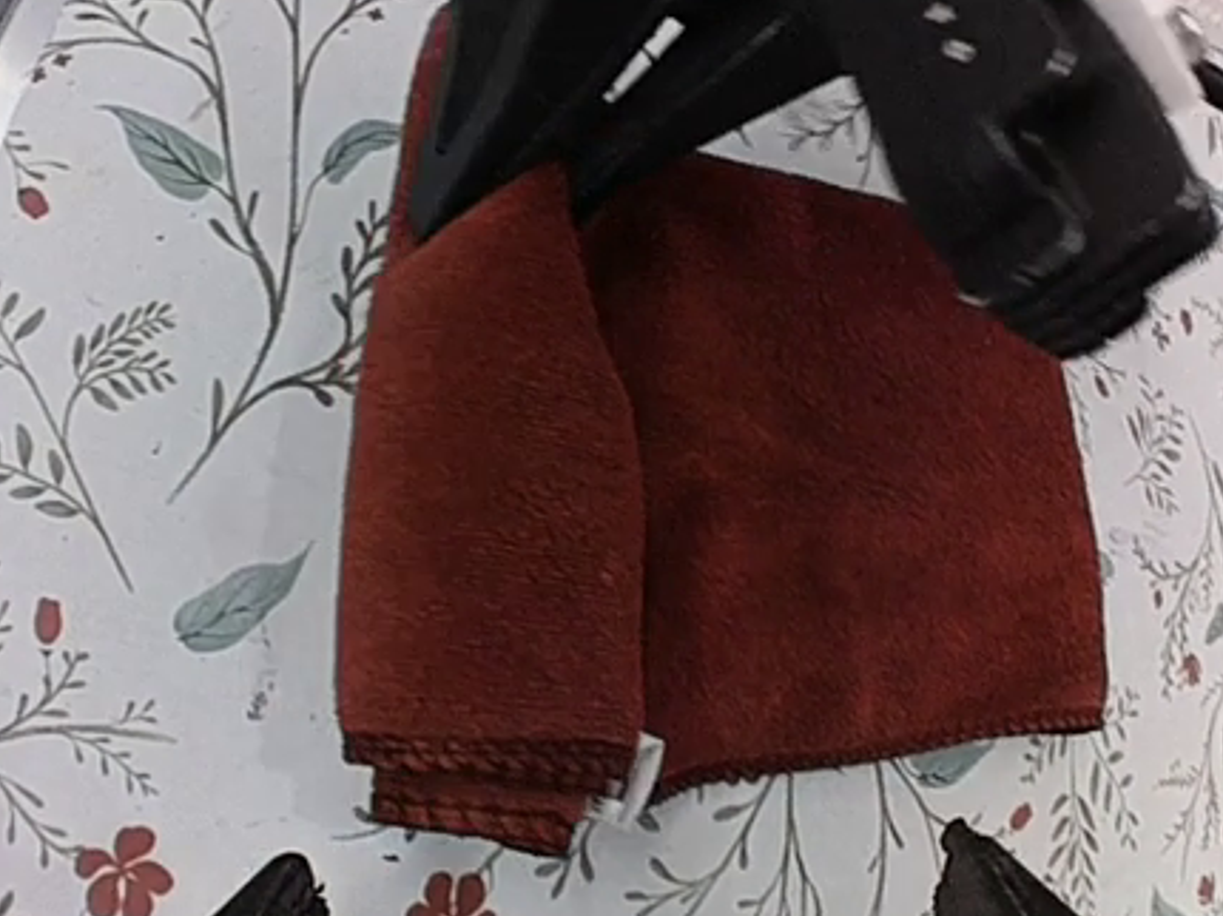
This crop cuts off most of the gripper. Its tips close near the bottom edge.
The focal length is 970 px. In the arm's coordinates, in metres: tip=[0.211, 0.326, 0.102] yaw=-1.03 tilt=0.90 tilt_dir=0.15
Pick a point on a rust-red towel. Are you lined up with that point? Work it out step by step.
Rust-red towel: pixel (709, 485)
Spot straight below the gripper: (426, 839)
Error right in the image: about 0.057 m
Error up in the image: about 0.074 m
Image right, in the arm's axes = (cos(yaw), sin(yaw)) = (cos(-1.03), sin(-1.03)) = (0.515, -0.857)
Image up, in the arm's axes = (-sin(yaw), cos(yaw)) = (0.857, 0.515)
Move = error right * image right + error up * image up = 0.057 * (0.515, -0.857) + 0.074 * (0.857, 0.515) = (0.093, -0.011) m
New position = tip + move = (0.211, 0.326) + (0.093, -0.011) = (0.304, 0.315) m
Distance to move = sqrt(0.093^2 + (-0.011)^2) = 0.094 m
Lined up (within 0.02 m)? 0.094 >= 0.02, so no
